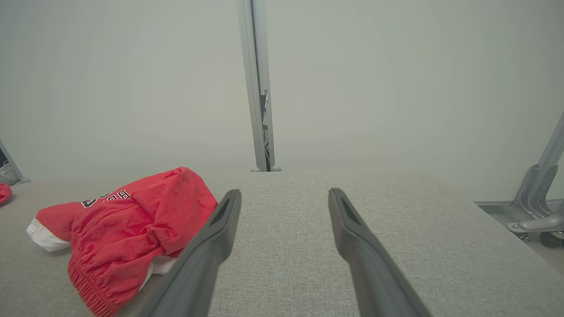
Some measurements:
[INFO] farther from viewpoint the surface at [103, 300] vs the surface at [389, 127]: the surface at [389, 127]
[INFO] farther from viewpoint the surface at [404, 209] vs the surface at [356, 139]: the surface at [356, 139]
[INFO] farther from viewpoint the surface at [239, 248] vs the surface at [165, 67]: the surface at [165, 67]
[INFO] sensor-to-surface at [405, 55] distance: 611 mm
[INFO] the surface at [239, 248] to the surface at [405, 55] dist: 691 mm
